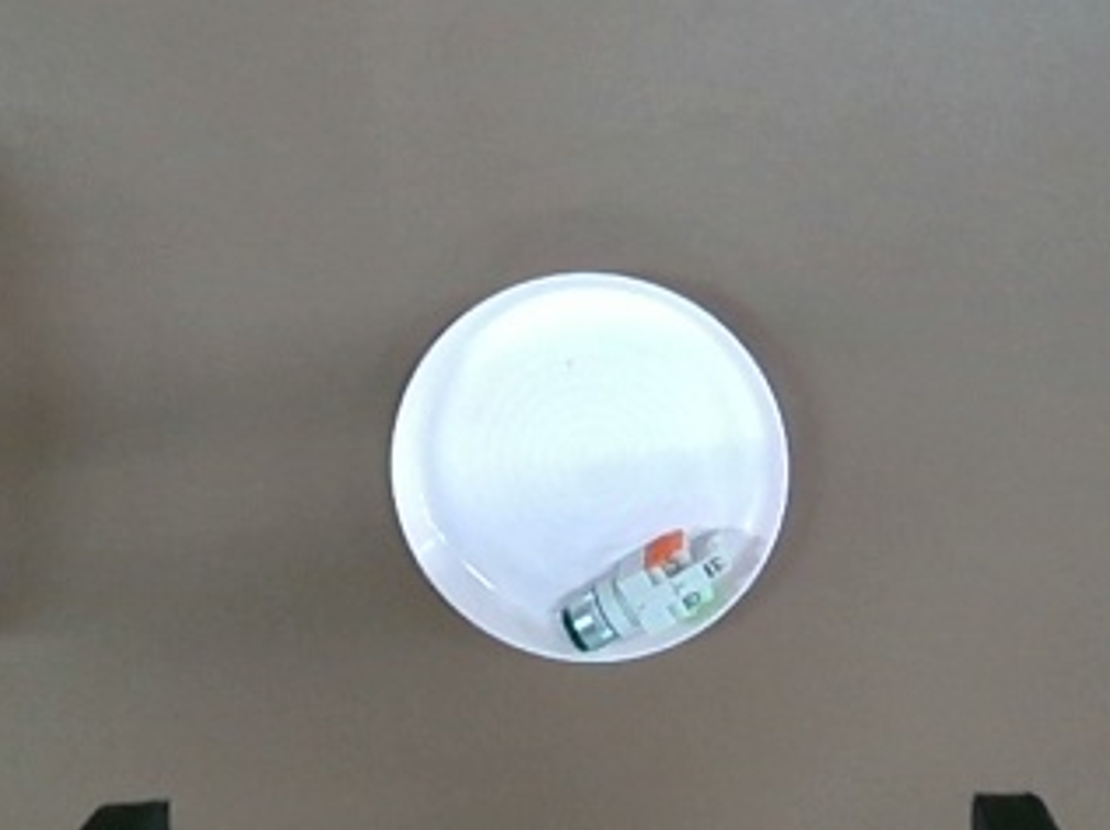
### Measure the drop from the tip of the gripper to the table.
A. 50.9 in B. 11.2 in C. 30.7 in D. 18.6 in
D. 18.6 in

